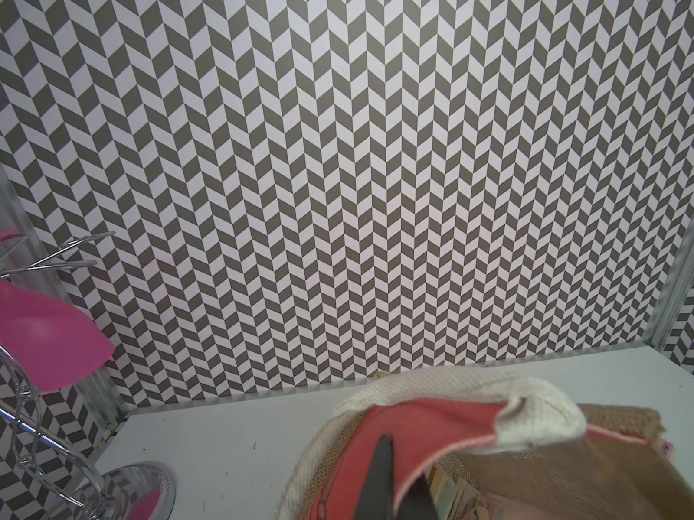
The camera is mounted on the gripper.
The surface at <142, 285> sits 50.7 centimetres from the camera.
From the viewpoint of this photo, the surface at <86, 343> is 40.3 centimetres away.
Along the camera's viewing axis, the surface at <161, 22> is 39.5 centimetres out.
The surface at <641, 312> has a depth from the camera of 58.7 centimetres.
The surface at <140, 130> is at a depth of 43.4 centimetres.
The vector from the surface at <142, 285> to the surface at <641, 312> has a length of 100.7 centimetres.
